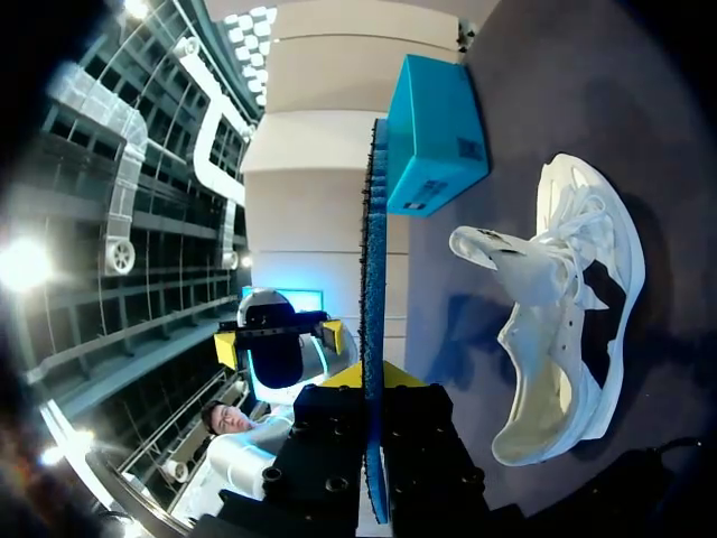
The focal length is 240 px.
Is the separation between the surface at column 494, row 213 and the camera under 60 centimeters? yep
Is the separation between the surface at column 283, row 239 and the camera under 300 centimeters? yep
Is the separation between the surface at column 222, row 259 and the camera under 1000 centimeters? yep
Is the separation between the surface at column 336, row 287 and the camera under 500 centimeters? yep
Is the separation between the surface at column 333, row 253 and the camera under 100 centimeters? nope
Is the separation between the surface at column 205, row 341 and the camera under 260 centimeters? nope
